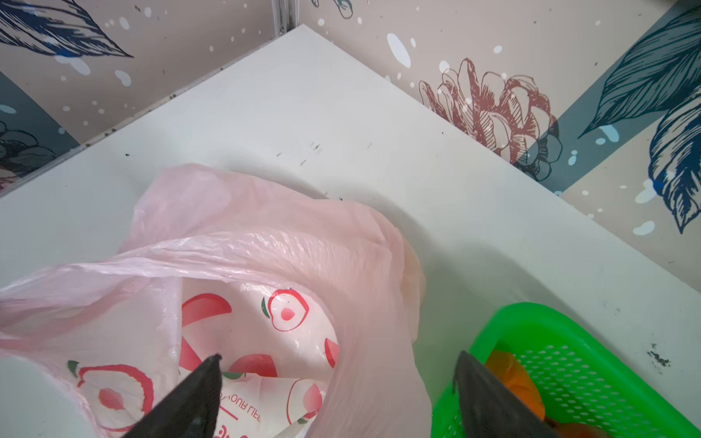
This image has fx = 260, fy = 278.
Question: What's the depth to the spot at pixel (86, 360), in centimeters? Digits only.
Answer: 16.8

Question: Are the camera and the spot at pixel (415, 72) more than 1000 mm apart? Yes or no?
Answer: No.

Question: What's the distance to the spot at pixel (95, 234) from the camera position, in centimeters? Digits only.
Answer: 32.1

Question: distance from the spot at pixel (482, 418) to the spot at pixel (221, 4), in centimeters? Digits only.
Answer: 64.1

